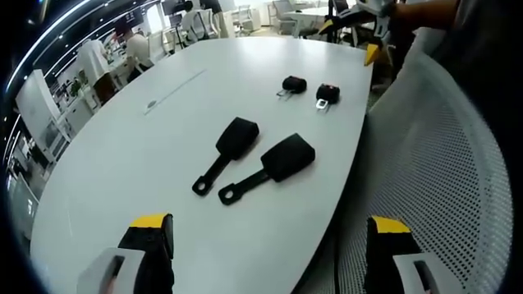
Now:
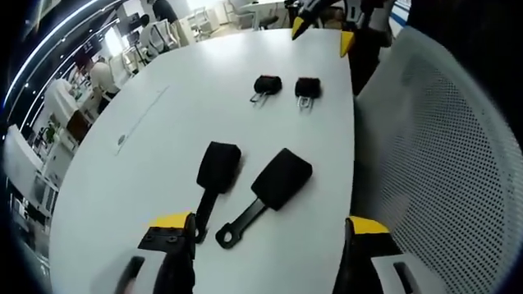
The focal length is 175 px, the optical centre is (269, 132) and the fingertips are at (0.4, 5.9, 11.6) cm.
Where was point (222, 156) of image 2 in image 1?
[242, 130]
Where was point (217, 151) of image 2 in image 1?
[239, 125]
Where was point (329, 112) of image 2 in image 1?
[342, 116]
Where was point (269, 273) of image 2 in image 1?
[257, 234]
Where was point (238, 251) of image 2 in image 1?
[236, 209]
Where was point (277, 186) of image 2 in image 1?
[282, 160]
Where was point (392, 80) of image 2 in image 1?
[400, 97]
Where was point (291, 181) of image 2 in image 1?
[295, 160]
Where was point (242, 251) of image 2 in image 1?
[240, 209]
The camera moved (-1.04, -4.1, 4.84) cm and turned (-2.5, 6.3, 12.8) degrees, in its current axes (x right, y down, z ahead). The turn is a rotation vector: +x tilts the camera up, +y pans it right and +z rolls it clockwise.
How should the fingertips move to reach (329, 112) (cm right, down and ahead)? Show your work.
Match in image 1: (342, 116)
Lens distortion: too large to triangulate
Depth by eye ≈ 31.3 cm
Right of the camera ≈ 11.2 cm
Down from the camera ≈ -3.7 cm
Offset = (right, down, depth) - fingertips = (11.2, -3.7, 31.3) - (0.4, 5.9, 11.6) = (10.8, -9.6, 19.7) cm
If I closed now, would that point be between the fingertips? no
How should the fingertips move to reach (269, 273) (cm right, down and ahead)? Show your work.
Match in image 1: (257, 234)
Lens distortion: too large to triangulate
Depth by eye ≈ 16.5 cm
Right of the camera ≈ 0.0 cm
Down from the camera ≈ 17.5 cm
Offset = (right, down, depth) - fingertips = (0.0, 17.5, 16.5) - (0.4, 5.9, 11.6) = (-0.4, 11.6, 4.9) cm
If I closed now, would that point be between the fingertips? no
